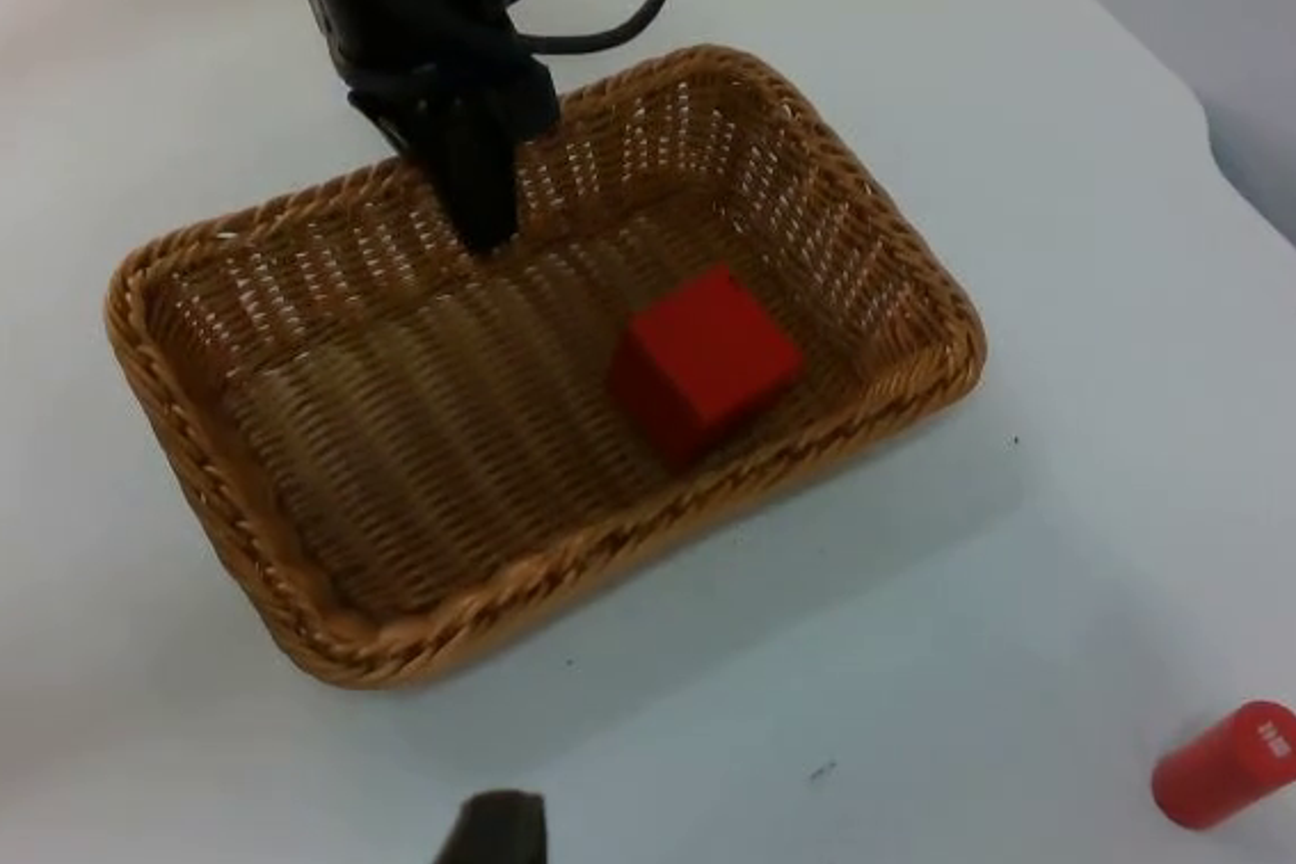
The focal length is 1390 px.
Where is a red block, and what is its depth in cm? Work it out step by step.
Pixel: (702, 362)
Edges: (632, 417), (765, 309)
Size in the image = √((765 - 632)² + (417 - 309)²) = 171 px
Actual size ≈ 6.5 cm
Depth = focal length × actual size / size in the image = 1390 × 6.5 / 171 = 52.8 cm
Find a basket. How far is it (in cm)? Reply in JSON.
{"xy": [408, 460], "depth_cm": 53.5}
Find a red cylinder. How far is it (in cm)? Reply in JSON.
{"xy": [1256, 750], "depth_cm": 46.4}
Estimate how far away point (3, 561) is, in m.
0.511
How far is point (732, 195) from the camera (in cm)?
61.0
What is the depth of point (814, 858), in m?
0.491
